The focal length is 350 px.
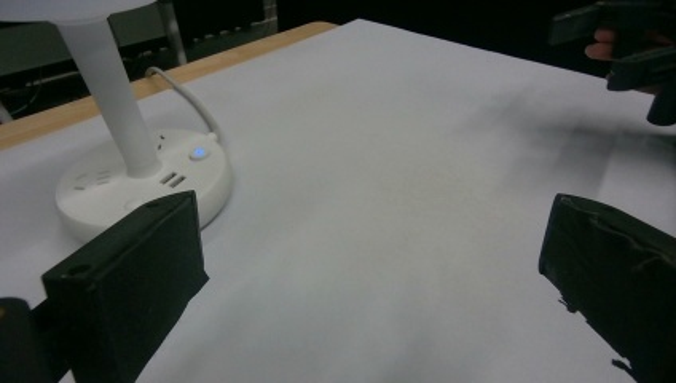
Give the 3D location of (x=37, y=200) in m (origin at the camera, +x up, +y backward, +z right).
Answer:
(-0.007, -0.264, -0.230)

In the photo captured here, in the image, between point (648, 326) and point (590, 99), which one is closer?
point (648, 326)

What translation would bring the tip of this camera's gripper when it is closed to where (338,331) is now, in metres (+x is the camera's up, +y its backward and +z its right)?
(-0.072, -0.082, -0.009)

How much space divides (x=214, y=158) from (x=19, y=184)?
16.3 centimetres

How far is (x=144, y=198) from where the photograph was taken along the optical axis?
0.229 m

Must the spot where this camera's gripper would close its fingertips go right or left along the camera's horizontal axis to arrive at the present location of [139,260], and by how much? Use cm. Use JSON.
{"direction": "left", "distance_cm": 4.8}

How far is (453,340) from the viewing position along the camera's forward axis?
19.3cm

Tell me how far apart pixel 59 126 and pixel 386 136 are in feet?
1.102

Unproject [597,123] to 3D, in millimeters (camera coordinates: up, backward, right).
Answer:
(76, -387, 295)

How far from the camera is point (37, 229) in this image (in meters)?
0.242

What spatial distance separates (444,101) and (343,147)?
163 mm

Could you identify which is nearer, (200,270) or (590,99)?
(200,270)

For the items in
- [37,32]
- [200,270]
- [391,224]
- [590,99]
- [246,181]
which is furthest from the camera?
[37,32]

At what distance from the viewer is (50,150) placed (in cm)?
31.1

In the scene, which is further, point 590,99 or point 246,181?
point 590,99

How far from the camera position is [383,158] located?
1.058 feet

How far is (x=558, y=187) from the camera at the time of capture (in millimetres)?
300

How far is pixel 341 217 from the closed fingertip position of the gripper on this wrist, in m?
0.150

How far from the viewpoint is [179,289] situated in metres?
0.076

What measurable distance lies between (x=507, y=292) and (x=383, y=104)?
0.254 m

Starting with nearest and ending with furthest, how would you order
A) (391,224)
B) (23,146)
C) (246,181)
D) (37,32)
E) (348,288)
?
(348,288), (391,224), (246,181), (23,146), (37,32)

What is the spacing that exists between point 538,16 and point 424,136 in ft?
1.654

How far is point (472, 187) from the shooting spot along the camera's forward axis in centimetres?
29.5

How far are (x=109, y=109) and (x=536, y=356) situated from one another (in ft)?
0.942

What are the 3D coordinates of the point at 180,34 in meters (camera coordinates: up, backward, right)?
(0.816, -1.787, -0.810)

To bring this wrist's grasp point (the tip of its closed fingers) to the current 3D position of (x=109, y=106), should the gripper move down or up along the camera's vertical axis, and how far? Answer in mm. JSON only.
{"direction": "up", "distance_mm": 58}

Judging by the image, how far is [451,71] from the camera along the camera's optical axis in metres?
0.489
